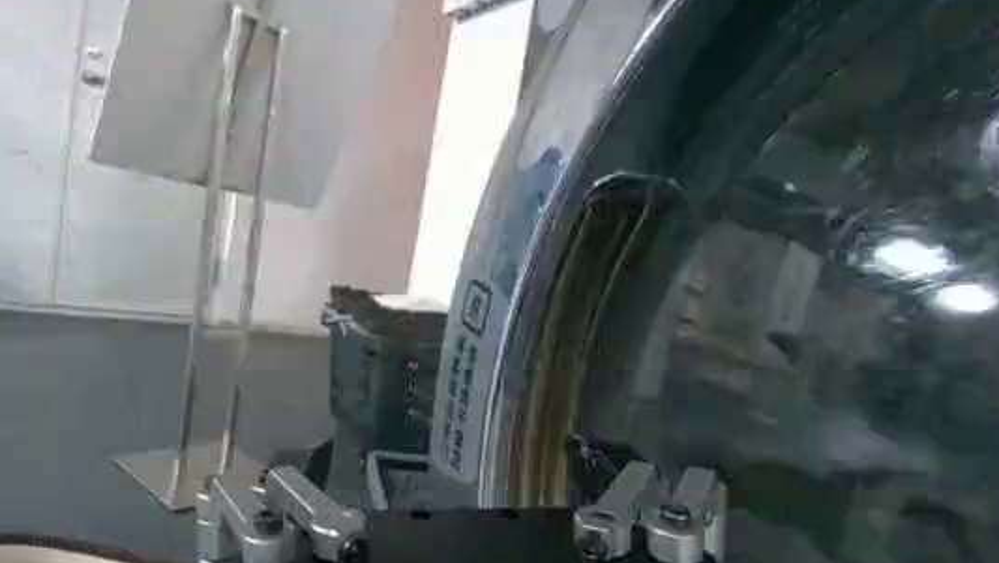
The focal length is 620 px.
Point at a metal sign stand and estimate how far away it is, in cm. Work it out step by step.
Position in the image: (169, 470)
Edge pixels: (172, 508), (278, 96)
Size in pixels = sqrt((278 - 172)**2 + (508 - 96)**2) = 425 px
True size ~ 88.4 cm
Distance from the camera = focal length * true size / size in pixels = 620 * 88.4 / 425 = 129.0 cm
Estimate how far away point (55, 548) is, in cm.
61.7
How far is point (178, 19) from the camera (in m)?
1.153
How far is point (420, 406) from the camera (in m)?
1.554
